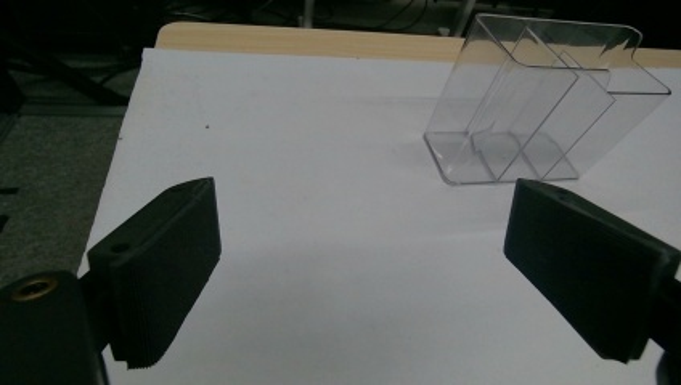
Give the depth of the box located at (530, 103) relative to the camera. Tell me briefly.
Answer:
I'd estimate 8.8 inches.
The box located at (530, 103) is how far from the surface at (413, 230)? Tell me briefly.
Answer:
Somewhere around 4.4 inches.
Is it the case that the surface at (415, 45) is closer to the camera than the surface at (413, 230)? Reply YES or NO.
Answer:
NO.
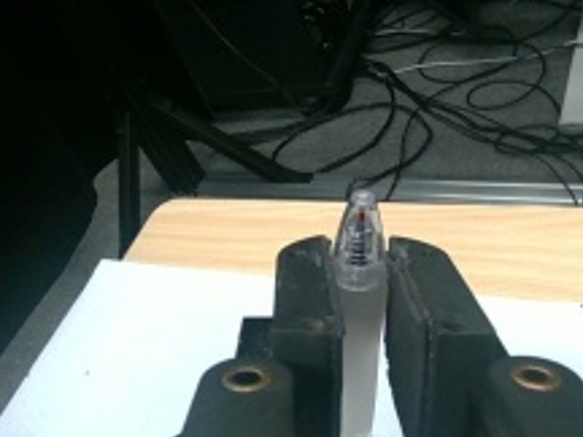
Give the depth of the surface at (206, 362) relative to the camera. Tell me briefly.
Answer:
I'd estimate 16.4 inches.
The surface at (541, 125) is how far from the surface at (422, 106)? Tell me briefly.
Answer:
Somewhere around 12.3 inches.
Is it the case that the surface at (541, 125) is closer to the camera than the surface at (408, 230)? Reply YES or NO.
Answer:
NO.
